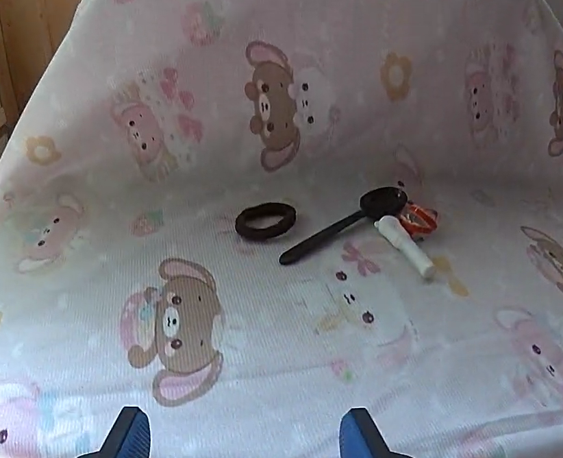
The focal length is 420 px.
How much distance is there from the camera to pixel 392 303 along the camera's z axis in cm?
22.0

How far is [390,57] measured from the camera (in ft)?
0.942

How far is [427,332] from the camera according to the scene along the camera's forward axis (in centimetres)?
20.2

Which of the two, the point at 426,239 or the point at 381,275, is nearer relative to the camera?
the point at 381,275

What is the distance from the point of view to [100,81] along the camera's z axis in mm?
259

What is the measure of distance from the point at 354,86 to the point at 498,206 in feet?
0.503

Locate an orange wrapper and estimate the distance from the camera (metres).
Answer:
(420,220), 0.266 metres

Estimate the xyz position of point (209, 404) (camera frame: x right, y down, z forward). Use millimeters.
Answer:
(-30, 72, 162)

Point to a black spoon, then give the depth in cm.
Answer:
(383, 201), 29.2 cm

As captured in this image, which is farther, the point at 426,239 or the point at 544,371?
the point at 426,239

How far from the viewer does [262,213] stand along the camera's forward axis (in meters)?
0.281

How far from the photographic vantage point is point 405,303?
0.723 ft

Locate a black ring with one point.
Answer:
(266, 221)

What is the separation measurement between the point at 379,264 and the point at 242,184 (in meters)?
0.126

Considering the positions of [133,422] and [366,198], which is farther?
[366,198]

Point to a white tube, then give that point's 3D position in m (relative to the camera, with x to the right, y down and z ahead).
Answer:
(407, 254), at (0.077, 0.014, 0.250)

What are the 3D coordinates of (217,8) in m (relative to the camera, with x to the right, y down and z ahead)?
(-0.038, -0.149, 0.252)

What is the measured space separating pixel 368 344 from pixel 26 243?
232mm

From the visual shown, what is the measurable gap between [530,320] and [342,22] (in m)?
0.228

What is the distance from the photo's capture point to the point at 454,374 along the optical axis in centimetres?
18.0

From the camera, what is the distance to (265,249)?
0.254 m
